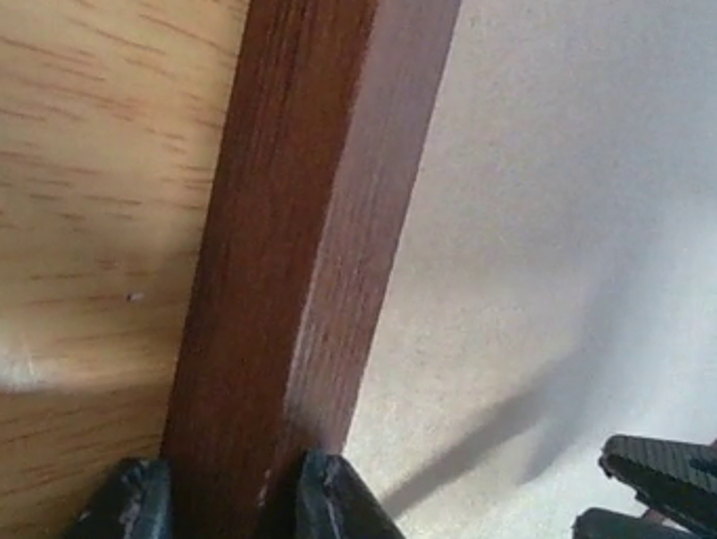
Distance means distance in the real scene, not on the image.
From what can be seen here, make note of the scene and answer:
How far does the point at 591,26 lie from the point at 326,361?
0.08 m

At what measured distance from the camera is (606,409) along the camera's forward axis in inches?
9.75

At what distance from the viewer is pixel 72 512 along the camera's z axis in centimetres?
8.8

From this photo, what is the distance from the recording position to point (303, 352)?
0.289ft

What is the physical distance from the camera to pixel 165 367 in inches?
3.61

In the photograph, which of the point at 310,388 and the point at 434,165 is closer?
the point at 310,388

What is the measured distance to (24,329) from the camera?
7.3 centimetres

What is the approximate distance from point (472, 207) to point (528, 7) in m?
0.03

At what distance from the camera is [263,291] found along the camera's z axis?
8.7 centimetres

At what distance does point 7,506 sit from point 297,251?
0.127 ft

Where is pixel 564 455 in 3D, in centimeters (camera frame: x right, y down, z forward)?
(5.2, 4.7, 22.7)

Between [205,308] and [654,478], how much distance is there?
0.12 metres

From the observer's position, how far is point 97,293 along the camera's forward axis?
0.260 feet

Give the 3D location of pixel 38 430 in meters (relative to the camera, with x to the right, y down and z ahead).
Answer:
(-0.032, 0.016, 0.079)

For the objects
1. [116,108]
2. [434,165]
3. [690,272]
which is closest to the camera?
[116,108]

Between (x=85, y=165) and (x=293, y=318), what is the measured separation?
1.06 inches

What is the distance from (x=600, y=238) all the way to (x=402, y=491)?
0.246ft

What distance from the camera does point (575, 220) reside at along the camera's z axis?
17.0 centimetres

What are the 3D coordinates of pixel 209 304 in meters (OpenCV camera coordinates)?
(-0.017, 0.004, 0.090)

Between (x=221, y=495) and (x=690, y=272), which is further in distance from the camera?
(x=690, y=272)

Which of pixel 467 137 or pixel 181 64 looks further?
pixel 467 137

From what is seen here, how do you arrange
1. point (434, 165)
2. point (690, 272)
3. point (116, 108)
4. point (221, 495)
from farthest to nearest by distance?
point (690, 272)
point (434, 165)
point (221, 495)
point (116, 108)

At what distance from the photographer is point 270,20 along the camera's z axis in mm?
81
